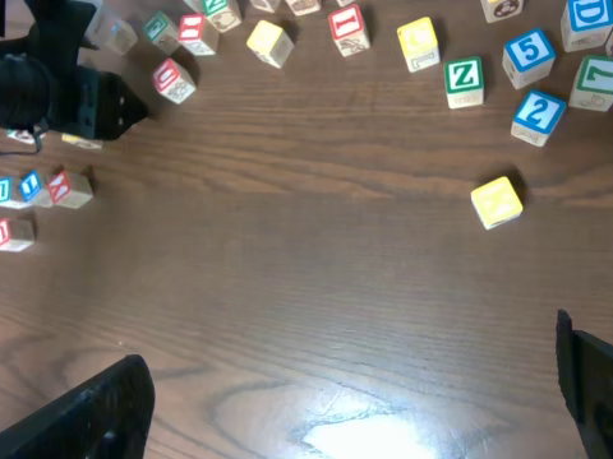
Question: Which vertical line of a 3x3 composition grid lies farther from the plain yellow cube located at (497, 204): right or left?
Answer: left

Question: After mirroring the image left-to-right, is the plain yellow cube located at (497, 204) on the left or right side?
Answer: left

